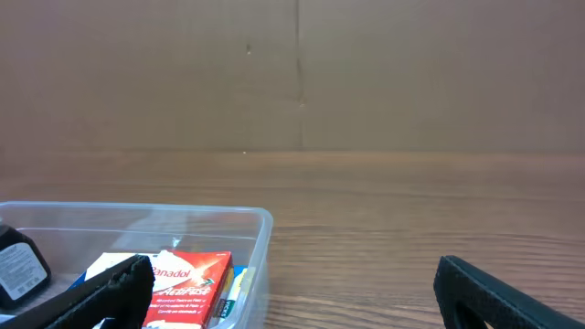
To get the tool pointing straight at the red box located at column 187, row 280, which way do I go and by how much in cm?
left by 8.6, then down by 12.0
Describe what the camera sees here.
A clear plastic bin sits on a brown wood-grain surface at the lower left, holding a red and white package, something blue and a black item with a white label. Two dark gripper fingers reach in from the bottom edge. Behind the surface is a plain brownish-grey wall or panel, and the right side of the surface is empty apart from one of the fingers.
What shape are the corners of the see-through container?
The visible corner at its rim is rounded.
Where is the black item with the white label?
In the clear plastic bin
How far ahead of the fingertips is the red box located at column 187, row 280, measured along the gripper's pointing direction in cm? Number only.
11.1
